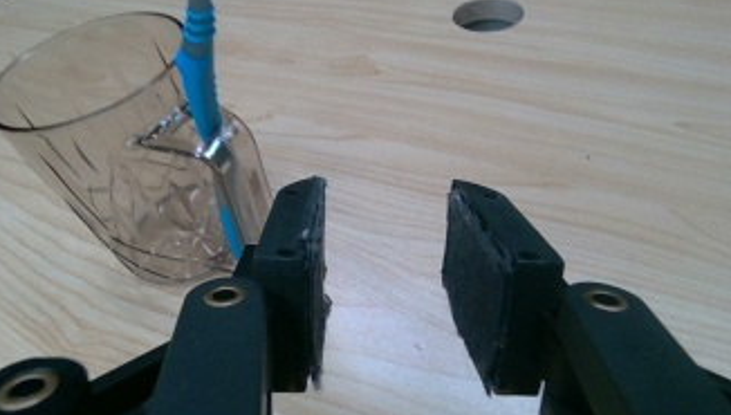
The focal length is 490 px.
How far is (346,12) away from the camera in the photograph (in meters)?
0.389

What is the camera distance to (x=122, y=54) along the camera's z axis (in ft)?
0.694

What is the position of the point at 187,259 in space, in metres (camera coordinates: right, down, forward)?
(-0.081, 0.023, 0.217)

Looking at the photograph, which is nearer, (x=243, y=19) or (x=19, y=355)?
(x=19, y=355)

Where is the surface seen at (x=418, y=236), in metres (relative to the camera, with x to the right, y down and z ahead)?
(0.025, 0.014, 0.230)

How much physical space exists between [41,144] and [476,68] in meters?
0.247

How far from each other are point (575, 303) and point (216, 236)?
169mm

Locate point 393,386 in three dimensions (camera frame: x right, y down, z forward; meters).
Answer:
(0.010, 0.068, 0.185)

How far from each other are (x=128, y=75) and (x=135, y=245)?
0.259ft

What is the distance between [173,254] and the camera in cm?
21.2

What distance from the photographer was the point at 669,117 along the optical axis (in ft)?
0.856

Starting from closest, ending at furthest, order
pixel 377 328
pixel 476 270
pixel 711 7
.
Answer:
1. pixel 476 270
2. pixel 377 328
3. pixel 711 7

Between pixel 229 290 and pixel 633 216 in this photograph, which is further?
pixel 633 216

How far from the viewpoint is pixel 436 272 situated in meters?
0.216

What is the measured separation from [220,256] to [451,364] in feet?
0.368

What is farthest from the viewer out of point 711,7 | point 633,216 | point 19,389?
point 711,7

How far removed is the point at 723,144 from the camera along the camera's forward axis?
244mm

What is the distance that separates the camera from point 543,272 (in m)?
0.074

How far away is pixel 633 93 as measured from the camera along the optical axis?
278mm

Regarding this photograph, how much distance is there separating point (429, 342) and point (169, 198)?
0.383 feet

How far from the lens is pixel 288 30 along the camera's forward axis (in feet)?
1.254

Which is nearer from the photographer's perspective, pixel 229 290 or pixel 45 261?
pixel 229 290

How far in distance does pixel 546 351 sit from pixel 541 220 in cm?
16.0
